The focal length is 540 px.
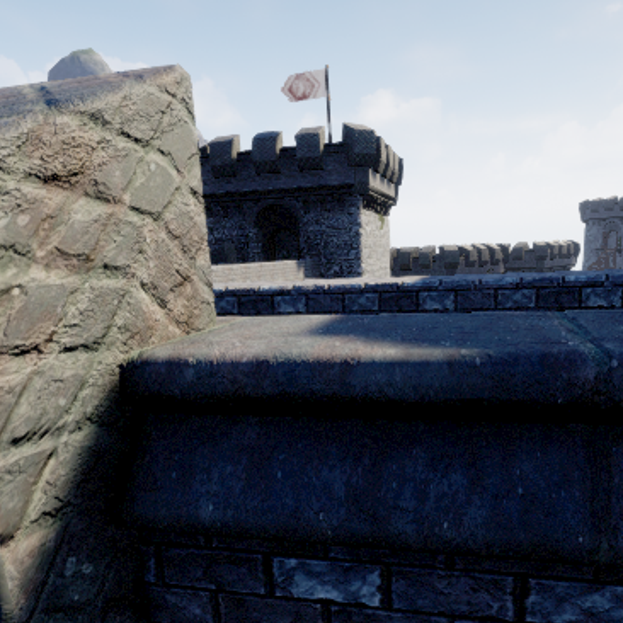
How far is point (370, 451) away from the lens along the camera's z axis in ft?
4.91

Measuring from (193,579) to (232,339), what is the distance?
2.62ft

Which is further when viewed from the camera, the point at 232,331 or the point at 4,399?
the point at 232,331

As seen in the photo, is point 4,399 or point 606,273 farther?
point 606,273

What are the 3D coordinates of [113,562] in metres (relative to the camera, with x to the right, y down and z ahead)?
(-0.60, 0.76, 1.61)

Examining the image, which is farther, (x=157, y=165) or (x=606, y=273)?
(x=606, y=273)

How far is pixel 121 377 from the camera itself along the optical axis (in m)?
1.71

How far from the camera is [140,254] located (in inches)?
73.1

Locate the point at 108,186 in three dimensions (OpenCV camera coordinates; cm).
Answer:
(-59, -35, 173)

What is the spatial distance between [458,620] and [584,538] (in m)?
0.47

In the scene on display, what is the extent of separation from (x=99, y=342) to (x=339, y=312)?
4.07 meters

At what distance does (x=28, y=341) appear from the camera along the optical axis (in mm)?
1399

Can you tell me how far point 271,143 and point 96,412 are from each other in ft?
102

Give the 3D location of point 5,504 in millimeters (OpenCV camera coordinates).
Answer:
(-710, 459, 1290)

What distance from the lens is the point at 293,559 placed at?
1.58 m

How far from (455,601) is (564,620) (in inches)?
11.7

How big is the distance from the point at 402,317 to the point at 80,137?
1.29 metres

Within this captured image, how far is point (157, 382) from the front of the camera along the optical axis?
1666 mm

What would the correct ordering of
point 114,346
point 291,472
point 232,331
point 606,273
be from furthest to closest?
point 606,273 → point 232,331 → point 114,346 → point 291,472

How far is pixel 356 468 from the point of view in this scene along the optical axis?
1.48 m

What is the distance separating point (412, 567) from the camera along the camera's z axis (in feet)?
4.81

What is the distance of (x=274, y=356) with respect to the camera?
1591 mm

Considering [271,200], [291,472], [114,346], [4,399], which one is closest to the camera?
[4,399]
